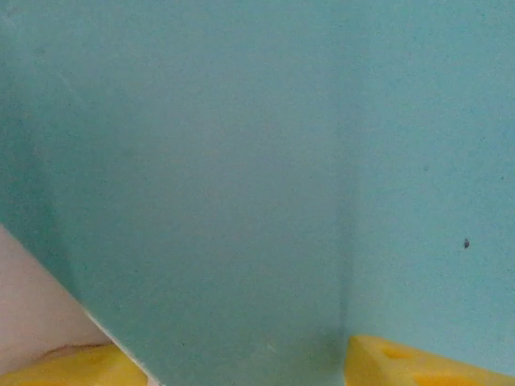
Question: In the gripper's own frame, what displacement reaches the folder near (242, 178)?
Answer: 1 mm right / 41 mm up / 16 mm forward.

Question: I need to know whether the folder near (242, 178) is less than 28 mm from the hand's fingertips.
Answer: No.

